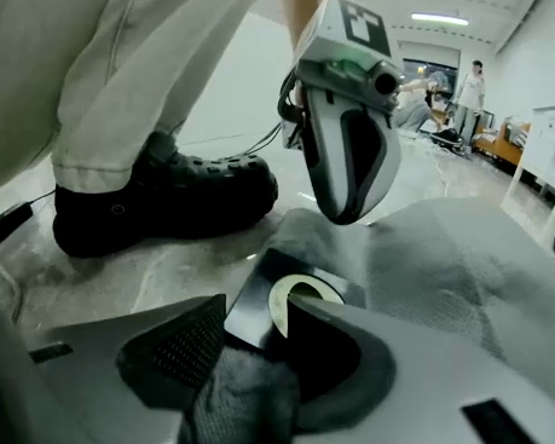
<question>How far would I have to move to get from the point at (369, 173) to the point at (285, 36) in a straight line in centimetres?</question>
<answer>105.0</answer>
<question>Can you tell if the point at (331, 213) is more than 20cm away from the camera?</question>
<answer>No.</answer>
<question>Depth check: is the point at (341, 113) in front of the point at (201, 182) from the camera's point of view?</question>
<answer>Yes.</answer>
